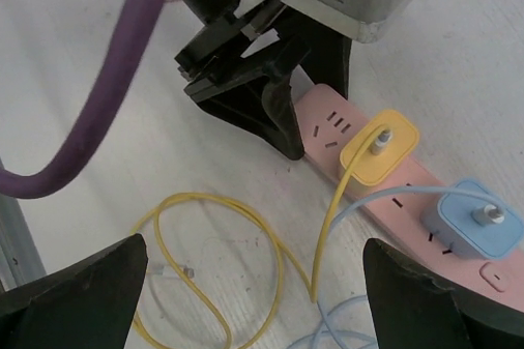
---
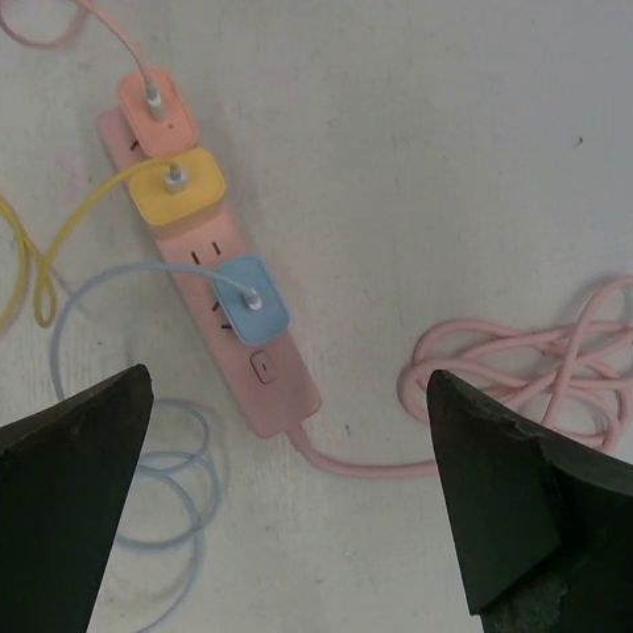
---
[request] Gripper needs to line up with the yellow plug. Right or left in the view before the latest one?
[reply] right
